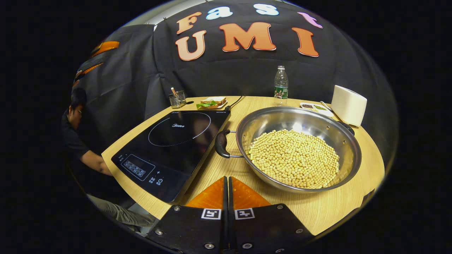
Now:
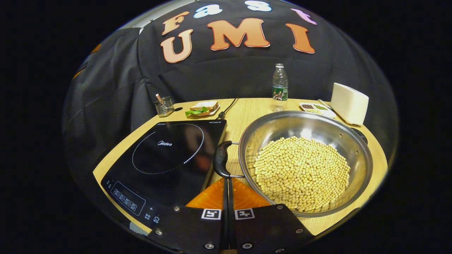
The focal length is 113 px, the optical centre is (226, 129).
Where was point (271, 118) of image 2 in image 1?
[265, 111]
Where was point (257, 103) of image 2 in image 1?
[261, 100]
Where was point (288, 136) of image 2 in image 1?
[280, 129]
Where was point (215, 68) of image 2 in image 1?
[226, 68]
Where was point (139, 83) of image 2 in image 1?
[154, 77]
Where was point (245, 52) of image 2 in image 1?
[253, 54]
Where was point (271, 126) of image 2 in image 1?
[265, 119]
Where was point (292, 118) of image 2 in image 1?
[285, 113]
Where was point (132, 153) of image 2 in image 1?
[149, 132]
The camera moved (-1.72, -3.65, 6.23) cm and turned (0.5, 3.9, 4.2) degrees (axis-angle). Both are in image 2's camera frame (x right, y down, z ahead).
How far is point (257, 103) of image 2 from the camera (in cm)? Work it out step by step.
In image 1: (261, 100)
Lens distortion: too large to triangulate
Estimated depth ≈ 55.9 cm
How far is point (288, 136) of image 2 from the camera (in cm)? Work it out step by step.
In image 1: (280, 129)
Lens distortion: too large to triangulate
Estimated depth ≈ 26.7 cm
